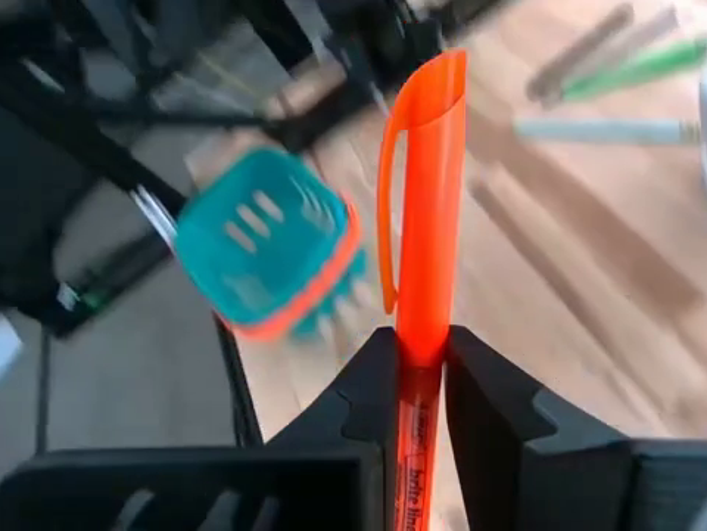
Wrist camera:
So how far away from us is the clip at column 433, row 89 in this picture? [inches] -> Approx. 3.4in.
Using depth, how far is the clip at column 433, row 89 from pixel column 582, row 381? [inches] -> Approx. 13.7in.
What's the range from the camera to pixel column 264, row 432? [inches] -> Approx. 19.3in.
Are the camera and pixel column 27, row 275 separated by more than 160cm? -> Nope.
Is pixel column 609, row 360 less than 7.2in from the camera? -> Nope.
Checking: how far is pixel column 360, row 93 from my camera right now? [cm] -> Approx. 64.4cm.
